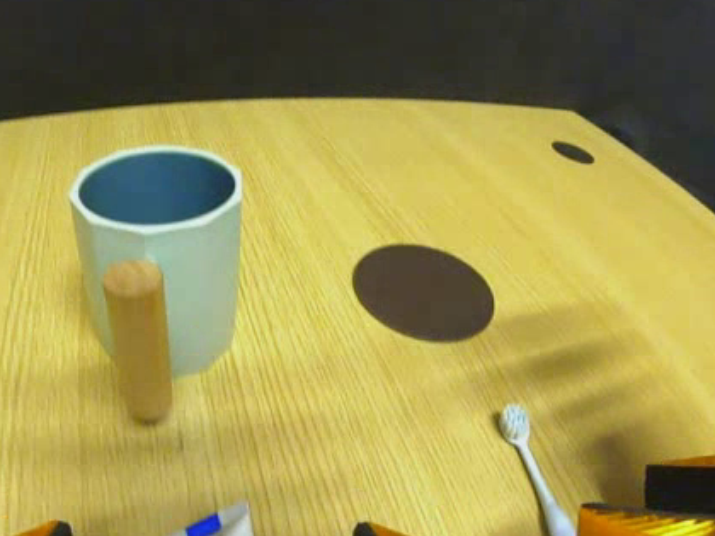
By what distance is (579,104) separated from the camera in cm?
70.7

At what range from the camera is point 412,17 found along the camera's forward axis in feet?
1.804

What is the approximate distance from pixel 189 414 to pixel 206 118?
1.271 feet

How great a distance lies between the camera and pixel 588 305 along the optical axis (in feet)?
1.267

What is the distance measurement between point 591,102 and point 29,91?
0.725 m

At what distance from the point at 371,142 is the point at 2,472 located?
0.453 meters

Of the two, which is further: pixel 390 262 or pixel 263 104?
pixel 263 104

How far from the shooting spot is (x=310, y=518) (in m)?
0.220

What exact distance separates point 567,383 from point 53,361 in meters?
0.306

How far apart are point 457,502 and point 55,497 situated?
190mm

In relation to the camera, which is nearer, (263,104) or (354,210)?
(354,210)

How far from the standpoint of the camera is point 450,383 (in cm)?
30.3

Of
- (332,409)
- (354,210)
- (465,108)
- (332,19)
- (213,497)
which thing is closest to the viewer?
(213,497)

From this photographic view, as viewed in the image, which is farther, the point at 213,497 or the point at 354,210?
the point at 354,210

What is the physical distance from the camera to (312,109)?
575mm

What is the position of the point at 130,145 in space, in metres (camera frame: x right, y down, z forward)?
(-0.207, -0.135, 0.468)

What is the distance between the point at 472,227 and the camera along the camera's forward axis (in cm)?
43.6

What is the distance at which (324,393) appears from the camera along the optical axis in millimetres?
280

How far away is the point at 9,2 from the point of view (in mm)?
388

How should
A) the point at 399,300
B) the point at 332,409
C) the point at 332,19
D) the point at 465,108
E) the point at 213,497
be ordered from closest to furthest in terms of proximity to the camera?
the point at 213,497 < the point at 332,409 < the point at 399,300 < the point at 332,19 < the point at 465,108

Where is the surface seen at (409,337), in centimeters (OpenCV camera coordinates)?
(3.2, 4.7, 32.6)

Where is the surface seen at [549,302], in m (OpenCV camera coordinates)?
(0.141, 0.025, 0.379)

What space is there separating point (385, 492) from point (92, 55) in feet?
1.692
